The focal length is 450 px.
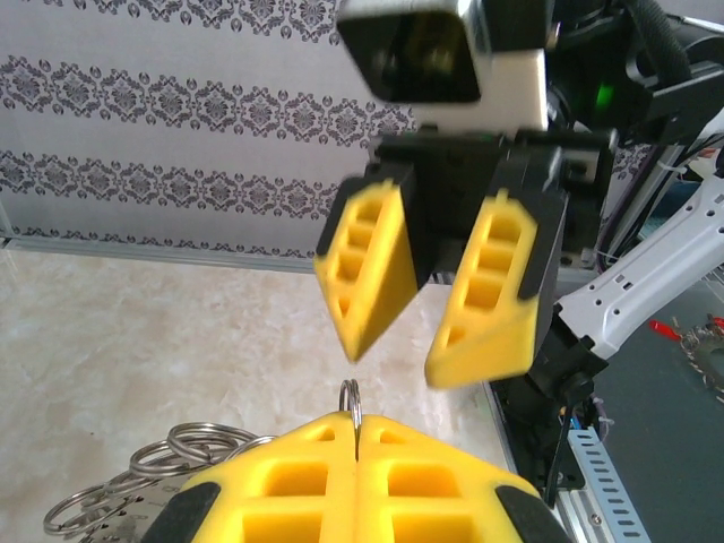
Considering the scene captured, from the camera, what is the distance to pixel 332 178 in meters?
0.682

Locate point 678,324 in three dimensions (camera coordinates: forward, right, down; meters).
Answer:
(0.715, 0.526, 0.079)

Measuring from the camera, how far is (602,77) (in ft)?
0.717

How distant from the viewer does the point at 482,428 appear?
522 millimetres

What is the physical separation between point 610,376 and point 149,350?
0.610 metres

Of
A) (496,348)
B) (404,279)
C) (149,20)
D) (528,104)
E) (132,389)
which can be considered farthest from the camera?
(149,20)

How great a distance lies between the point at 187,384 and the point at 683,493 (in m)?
0.577

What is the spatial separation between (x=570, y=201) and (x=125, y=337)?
534 millimetres

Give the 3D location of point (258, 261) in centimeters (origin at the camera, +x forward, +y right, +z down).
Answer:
(70.6, -15.2, -2.1)

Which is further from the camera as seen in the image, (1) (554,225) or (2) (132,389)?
(2) (132,389)

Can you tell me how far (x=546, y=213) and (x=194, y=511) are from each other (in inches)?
4.97

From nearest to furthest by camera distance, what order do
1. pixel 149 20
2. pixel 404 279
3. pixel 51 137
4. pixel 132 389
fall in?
pixel 404 279 → pixel 132 389 → pixel 149 20 → pixel 51 137

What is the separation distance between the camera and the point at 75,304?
0.572 metres

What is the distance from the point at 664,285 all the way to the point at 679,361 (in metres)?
0.343

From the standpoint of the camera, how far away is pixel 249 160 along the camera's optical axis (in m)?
0.657

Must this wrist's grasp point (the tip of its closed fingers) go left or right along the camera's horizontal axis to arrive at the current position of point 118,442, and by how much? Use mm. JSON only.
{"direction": "left", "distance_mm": 241}

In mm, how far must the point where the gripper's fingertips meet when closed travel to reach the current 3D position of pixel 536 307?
69

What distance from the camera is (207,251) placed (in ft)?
2.341

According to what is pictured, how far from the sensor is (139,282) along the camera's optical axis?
2.031 ft

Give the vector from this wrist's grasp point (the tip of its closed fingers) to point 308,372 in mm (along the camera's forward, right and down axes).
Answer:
(453, -57, 85)

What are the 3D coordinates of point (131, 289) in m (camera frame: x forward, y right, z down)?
(0.608, -0.305, 0.019)

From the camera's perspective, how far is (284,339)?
22.84 inches

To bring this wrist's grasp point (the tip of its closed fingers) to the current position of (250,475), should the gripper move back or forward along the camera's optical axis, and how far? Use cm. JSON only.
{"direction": "back", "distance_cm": 2.7}

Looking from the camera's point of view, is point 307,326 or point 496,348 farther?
point 307,326

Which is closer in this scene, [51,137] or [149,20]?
[149,20]

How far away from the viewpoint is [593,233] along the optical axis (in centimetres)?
17.0

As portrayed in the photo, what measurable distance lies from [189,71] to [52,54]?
0.547 ft
